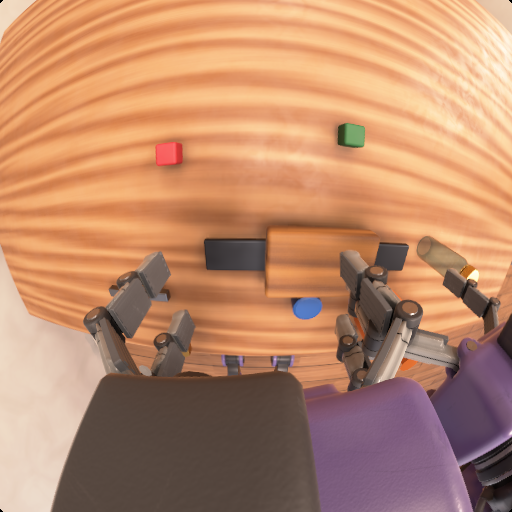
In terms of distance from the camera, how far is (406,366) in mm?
252

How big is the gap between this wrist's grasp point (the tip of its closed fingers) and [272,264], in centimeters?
13.0

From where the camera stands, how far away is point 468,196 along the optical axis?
27.0cm

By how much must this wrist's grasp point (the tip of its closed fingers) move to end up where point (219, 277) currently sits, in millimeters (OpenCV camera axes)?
(-60, 16, 193)

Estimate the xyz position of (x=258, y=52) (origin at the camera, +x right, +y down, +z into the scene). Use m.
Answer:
(0.003, -0.274, 0.200)

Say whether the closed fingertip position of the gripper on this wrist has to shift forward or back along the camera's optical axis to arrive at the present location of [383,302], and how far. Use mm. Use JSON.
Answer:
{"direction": "back", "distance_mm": 61}

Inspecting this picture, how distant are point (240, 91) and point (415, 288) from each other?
46.7cm

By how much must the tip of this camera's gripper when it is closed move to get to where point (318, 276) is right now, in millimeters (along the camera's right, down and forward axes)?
(85, 10, 136)

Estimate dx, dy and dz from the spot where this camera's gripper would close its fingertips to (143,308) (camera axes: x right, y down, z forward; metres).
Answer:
(-0.065, 0.012, -0.043)

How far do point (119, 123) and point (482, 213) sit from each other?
0.712 meters

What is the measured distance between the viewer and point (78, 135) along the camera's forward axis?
236 millimetres

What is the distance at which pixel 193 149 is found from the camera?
26.2cm

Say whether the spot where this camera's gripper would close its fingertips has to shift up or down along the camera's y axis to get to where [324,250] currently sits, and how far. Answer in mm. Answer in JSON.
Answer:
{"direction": "up", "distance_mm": 26}

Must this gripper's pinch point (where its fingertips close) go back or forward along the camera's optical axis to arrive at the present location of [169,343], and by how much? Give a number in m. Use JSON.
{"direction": "back", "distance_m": 0.018}

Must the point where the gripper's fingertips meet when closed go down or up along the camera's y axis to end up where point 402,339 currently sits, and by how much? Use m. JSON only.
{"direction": "down", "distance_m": 0.018}

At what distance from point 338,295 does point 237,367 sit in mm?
681

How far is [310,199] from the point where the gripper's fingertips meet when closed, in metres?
0.186

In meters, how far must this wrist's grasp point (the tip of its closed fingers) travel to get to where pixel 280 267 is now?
0.134

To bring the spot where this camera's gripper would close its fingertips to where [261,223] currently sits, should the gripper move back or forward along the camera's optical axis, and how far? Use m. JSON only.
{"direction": "forward", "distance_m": 0.154}

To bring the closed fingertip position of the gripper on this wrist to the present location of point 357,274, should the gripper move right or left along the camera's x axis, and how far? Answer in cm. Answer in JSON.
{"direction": "right", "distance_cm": 6.0}
